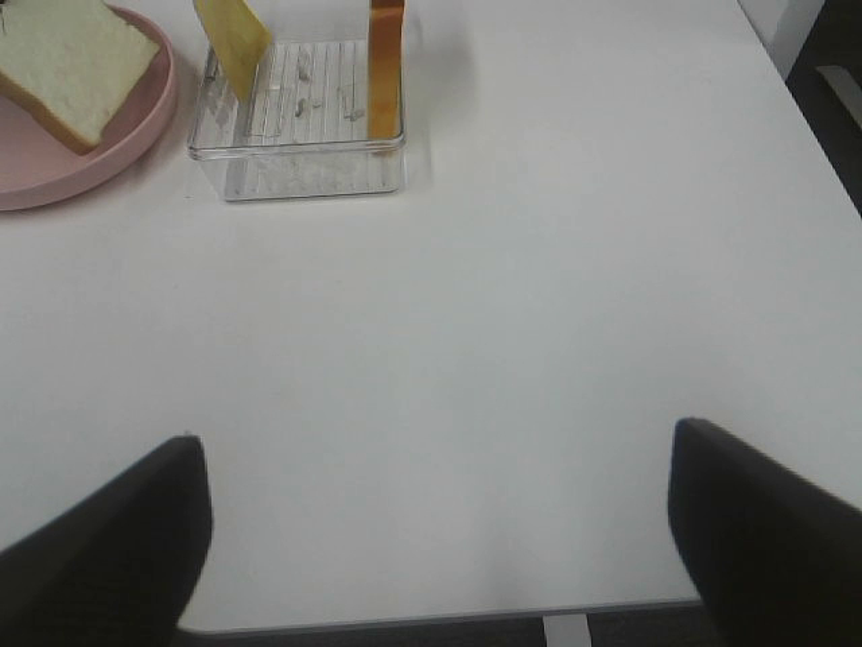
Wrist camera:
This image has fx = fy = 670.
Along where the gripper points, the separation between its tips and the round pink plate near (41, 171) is 36 centimetres.
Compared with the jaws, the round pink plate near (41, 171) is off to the left.
